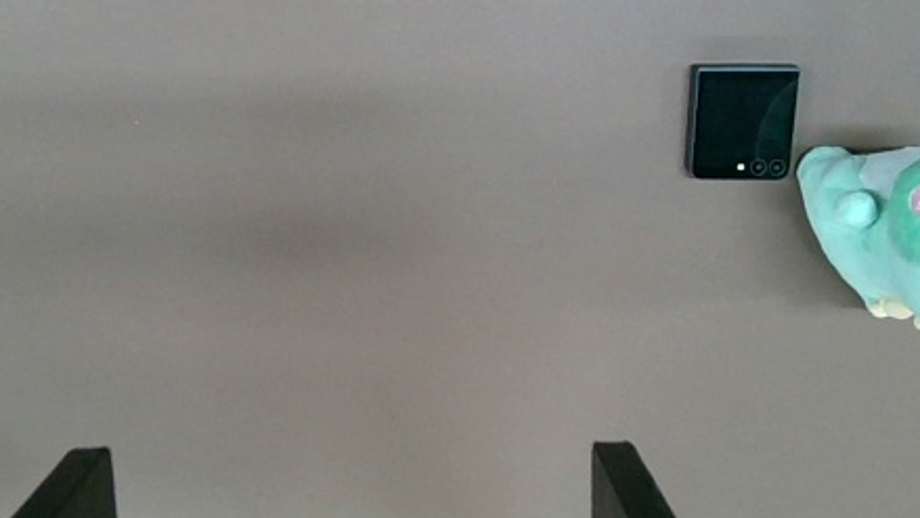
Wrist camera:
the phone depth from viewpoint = 23.2 inches
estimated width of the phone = 2.9 inches
